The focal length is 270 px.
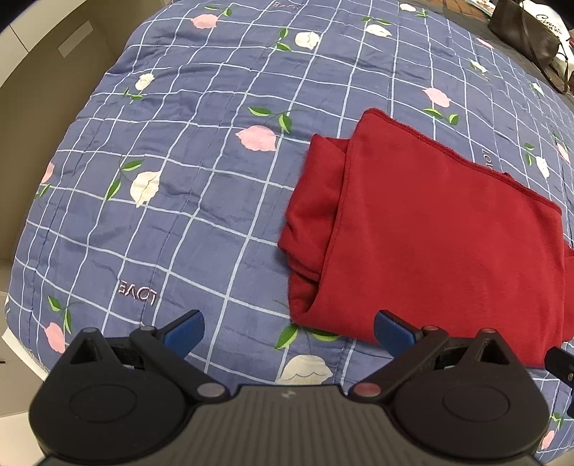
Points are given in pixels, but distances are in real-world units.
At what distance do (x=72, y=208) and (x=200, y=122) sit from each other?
23.2 centimetres

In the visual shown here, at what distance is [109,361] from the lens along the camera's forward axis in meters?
0.06

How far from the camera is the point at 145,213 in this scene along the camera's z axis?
0.30m

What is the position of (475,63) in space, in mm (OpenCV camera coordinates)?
(427, -425, 380)

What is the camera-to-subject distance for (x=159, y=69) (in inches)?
14.45

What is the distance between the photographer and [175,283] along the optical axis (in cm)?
27.0

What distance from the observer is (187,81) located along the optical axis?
35.8cm

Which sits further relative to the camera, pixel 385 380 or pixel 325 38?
pixel 325 38

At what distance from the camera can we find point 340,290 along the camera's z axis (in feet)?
0.77

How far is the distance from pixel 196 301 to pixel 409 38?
0.62 metres

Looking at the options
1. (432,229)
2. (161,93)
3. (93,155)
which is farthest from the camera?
(161,93)

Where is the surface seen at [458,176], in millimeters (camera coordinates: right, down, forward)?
(221, -94, 288)

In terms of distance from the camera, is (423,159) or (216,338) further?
(423,159)

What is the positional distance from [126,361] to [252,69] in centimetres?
43.9

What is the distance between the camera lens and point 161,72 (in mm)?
366

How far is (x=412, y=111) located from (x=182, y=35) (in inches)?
17.92

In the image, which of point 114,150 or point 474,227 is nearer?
point 474,227

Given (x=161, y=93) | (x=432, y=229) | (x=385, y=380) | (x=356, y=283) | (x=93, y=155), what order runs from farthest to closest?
(x=161, y=93), (x=93, y=155), (x=432, y=229), (x=356, y=283), (x=385, y=380)

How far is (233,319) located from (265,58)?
0.41m

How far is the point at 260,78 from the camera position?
0.36 metres

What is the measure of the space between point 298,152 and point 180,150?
160 millimetres

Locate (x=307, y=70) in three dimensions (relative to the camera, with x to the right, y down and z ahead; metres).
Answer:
(0.030, -0.289, 0.362)

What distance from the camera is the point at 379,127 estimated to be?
11.34 inches
